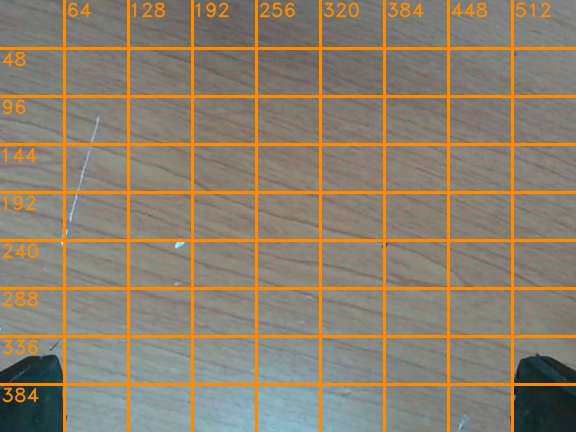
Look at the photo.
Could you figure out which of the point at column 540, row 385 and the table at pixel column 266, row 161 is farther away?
The table at pixel column 266, row 161
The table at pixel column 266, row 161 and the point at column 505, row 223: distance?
0.09 meters
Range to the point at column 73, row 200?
0.17 meters
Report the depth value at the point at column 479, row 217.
0.18 meters
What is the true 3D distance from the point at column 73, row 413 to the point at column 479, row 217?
0.17 meters
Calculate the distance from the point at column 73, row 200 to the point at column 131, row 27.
0.06 meters
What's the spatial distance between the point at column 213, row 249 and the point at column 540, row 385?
0.12 meters
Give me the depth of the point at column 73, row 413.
0.18 meters
